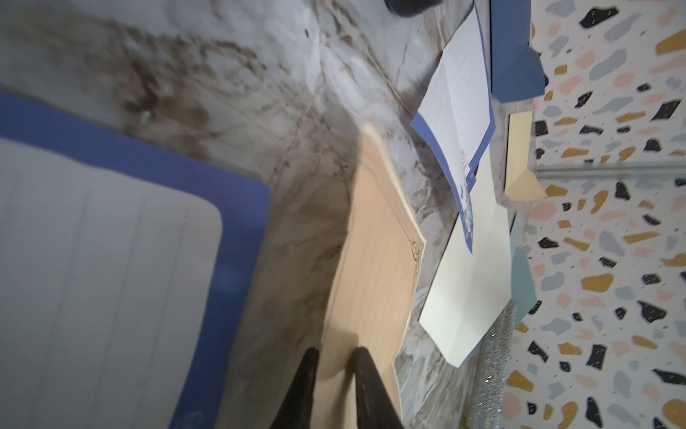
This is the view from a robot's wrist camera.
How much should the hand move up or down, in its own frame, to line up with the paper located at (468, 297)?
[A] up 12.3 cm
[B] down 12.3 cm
B
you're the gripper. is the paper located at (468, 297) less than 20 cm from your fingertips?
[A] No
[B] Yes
A
